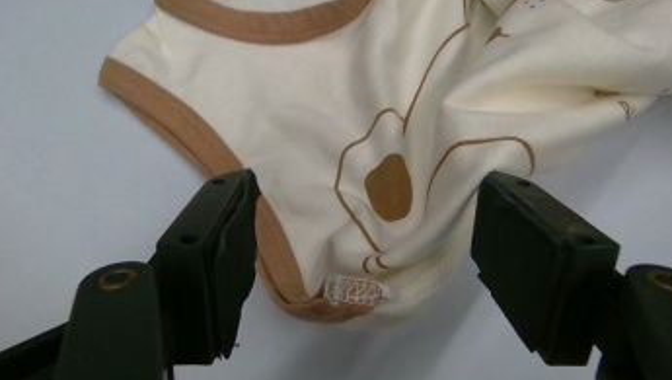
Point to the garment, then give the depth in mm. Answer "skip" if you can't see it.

(390, 78), 164 mm

